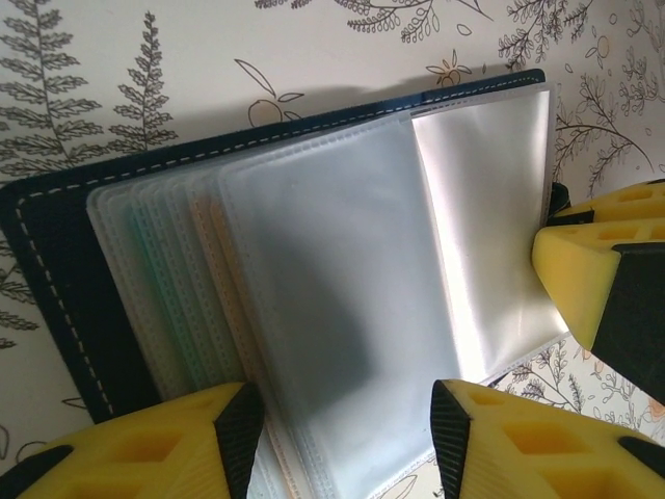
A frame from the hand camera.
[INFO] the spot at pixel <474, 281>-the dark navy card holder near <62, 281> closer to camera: dark navy card holder near <62, 281>
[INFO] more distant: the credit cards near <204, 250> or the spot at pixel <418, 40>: spot at pixel <418, 40>
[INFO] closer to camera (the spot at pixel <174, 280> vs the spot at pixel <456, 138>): spot at pixel <174, 280>
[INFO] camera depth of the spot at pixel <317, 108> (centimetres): 10.5
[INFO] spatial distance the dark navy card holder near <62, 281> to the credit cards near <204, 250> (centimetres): 2.7
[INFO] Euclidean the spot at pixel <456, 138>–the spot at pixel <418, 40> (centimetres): 3.2
